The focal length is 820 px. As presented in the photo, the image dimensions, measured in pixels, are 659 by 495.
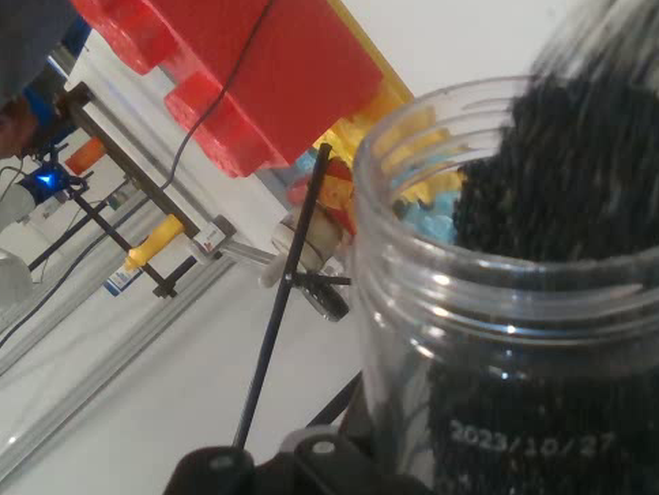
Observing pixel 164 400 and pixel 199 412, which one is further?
pixel 164 400

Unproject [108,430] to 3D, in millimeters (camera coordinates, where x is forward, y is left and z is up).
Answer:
(2555, 677, -561)

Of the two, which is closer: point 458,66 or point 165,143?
point 458,66

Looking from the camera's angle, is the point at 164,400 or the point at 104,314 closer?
the point at 164,400

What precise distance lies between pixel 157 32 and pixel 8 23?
0.257m

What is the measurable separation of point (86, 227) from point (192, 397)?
1566 millimetres

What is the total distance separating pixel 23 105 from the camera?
110.8cm

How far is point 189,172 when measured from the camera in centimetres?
183.2

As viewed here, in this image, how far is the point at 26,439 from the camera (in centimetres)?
271.1

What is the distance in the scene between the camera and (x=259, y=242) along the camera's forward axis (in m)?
1.827

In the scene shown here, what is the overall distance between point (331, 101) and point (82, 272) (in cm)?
287.3

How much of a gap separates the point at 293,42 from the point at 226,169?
161 millimetres

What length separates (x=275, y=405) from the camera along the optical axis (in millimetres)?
1803

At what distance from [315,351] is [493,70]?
4.475 feet

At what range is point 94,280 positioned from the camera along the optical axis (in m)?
3.429

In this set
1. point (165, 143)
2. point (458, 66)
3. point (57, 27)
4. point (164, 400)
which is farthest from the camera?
point (164, 400)

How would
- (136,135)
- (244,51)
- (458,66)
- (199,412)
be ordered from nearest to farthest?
(458,66) < (244,51) < (136,135) < (199,412)

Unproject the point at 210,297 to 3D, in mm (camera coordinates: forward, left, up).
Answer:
(2709, 390, -166)

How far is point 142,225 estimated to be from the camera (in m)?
2.813

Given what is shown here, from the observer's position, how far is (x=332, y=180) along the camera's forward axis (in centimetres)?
112.1

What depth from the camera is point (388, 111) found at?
36.47 inches

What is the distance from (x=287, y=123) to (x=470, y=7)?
0.389 metres

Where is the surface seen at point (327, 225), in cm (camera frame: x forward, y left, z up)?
(112.6, 0.3, 3.0)
